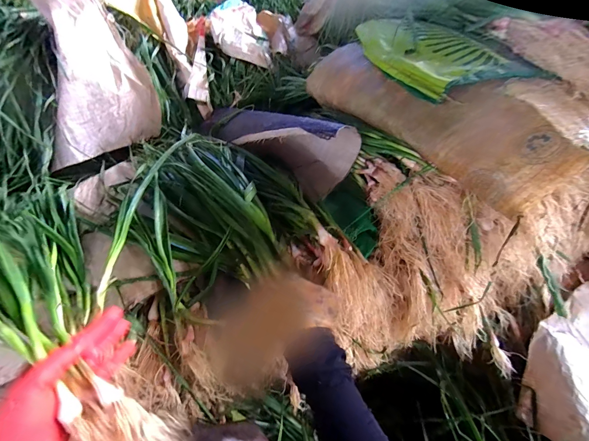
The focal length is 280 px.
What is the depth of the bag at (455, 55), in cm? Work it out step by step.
Opposite edges: (357, 38), (556, 76)
Real size ≈ 37.9 cm
Apparent size = √((556 − 357)² + (76 − 38)²) = 203 px
Distance = focal length × real size / apparent size = 280 × 37.9 / 203 = 52.3 cm
